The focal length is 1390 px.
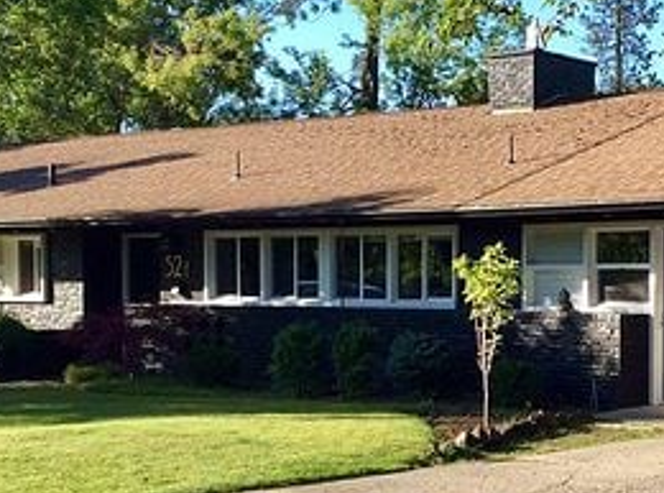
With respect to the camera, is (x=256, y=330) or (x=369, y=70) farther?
(x=369, y=70)

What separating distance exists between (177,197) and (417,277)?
543 cm

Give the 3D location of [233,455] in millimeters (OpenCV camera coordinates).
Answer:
(-905, 1935, 12814)

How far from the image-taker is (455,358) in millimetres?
18217

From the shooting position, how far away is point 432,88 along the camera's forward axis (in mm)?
41018

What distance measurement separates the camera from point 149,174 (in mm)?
25986

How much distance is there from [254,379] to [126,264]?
4374mm

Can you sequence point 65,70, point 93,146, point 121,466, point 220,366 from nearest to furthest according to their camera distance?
point 121,466 < point 220,366 < point 93,146 < point 65,70

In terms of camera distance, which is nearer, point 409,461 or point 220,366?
point 409,461

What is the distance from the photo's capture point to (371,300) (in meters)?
20.0

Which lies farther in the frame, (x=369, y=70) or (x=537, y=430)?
(x=369, y=70)

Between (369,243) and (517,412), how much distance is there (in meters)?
4.73

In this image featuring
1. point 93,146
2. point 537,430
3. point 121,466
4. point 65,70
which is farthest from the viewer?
point 65,70

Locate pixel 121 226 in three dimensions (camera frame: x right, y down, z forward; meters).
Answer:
(-3.40, -0.32, 22.90)

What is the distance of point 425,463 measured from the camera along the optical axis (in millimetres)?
12719

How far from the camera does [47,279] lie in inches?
978

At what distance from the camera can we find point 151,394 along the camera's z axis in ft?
65.9

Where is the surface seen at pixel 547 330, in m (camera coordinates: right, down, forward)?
(2.80, 1.09, 17.79)

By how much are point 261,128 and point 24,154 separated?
739 cm

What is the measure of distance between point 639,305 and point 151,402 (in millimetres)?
6648

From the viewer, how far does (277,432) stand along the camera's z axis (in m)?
14.6

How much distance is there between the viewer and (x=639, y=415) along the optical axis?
53.5 ft

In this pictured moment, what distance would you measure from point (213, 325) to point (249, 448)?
8.56m
